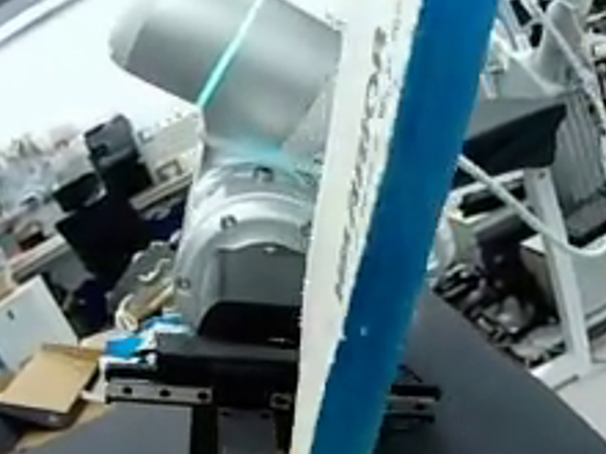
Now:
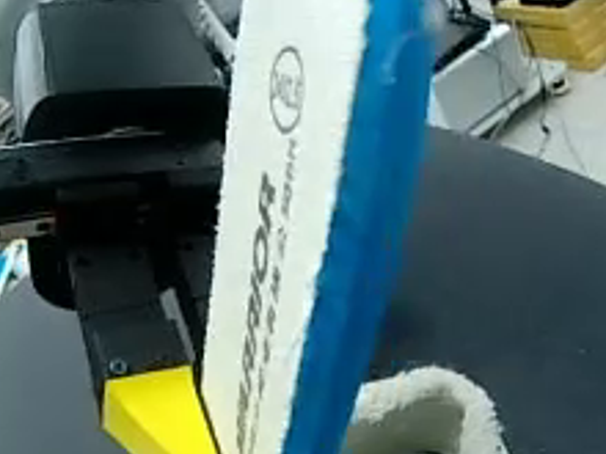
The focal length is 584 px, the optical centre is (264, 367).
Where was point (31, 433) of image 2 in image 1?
out of view
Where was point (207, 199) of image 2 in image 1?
out of view
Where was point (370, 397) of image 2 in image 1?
out of view
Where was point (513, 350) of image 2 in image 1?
out of view
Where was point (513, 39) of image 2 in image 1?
out of view
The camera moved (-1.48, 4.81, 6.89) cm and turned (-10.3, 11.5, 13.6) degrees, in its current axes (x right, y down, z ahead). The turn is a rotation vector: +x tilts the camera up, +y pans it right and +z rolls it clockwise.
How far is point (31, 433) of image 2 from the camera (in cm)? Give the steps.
Same point in image 1: out of view, so can't triangulate
Estimated depth ≈ 34.3 cm
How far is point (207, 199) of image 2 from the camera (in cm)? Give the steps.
Same point in image 1: out of view, so can't triangulate
Estimated depth ≈ 16.2 cm
